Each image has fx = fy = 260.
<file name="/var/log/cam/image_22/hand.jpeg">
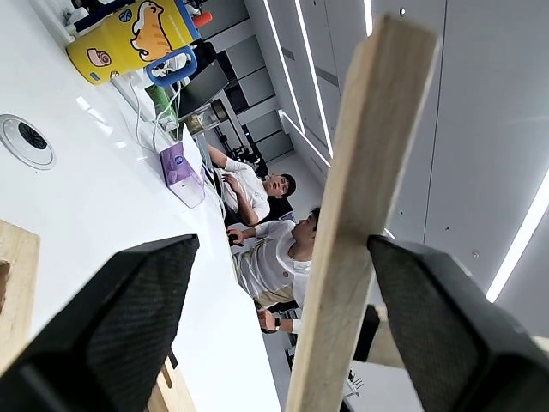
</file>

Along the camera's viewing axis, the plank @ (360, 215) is 0.10 m out.
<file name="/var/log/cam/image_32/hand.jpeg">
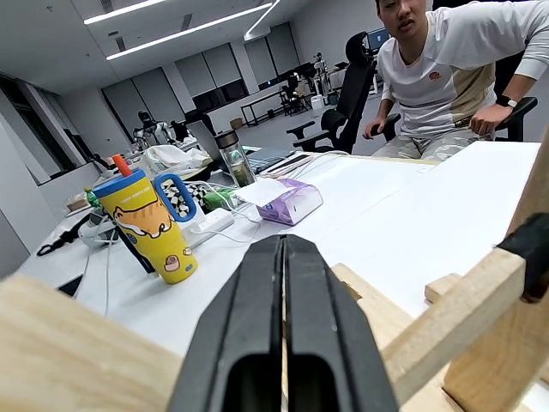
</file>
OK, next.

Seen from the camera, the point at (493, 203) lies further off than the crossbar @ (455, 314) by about 0.28 m.
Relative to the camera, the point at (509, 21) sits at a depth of 0.81 m.
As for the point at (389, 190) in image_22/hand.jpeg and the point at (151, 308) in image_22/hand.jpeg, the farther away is the point at (389, 190) in image_22/hand.jpeg.
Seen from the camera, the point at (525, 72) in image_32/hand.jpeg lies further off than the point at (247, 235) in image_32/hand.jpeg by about 0.26 m.
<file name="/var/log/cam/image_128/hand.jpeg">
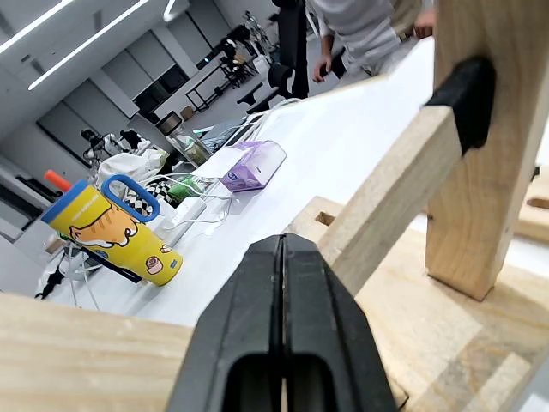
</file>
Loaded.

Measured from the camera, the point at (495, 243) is 0.12 m away.
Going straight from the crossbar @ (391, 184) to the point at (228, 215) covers 0.41 m.
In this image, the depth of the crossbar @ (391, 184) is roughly 0.09 m.
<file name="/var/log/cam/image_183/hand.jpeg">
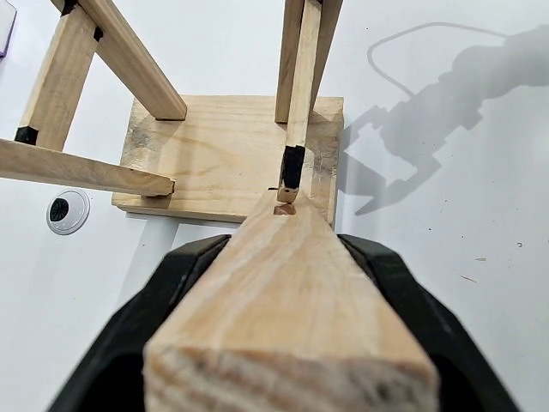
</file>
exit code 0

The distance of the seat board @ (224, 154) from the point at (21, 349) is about 0.32 m.
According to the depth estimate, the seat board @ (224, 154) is 0.26 m from the camera.
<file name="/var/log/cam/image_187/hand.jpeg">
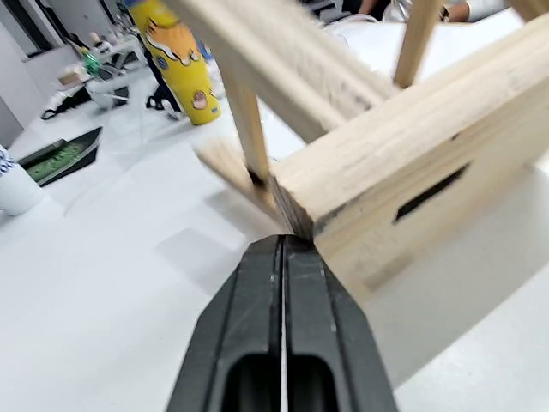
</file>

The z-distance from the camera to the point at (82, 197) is 0.43 m.
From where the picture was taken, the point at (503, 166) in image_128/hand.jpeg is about 0.10 m away.
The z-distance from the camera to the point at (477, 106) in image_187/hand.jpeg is 0.09 m.
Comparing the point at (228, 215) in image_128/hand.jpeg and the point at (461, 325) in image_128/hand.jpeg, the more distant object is the point at (228, 215) in image_128/hand.jpeg.
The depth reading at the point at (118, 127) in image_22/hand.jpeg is 0.48 m.
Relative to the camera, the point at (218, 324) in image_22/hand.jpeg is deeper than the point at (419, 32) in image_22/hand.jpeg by 0.40 m.
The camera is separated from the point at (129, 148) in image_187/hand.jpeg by 0.55 m.
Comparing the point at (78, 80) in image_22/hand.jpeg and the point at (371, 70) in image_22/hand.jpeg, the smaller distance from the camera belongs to the point at (371, 70) in image_22/hand.jpeg.
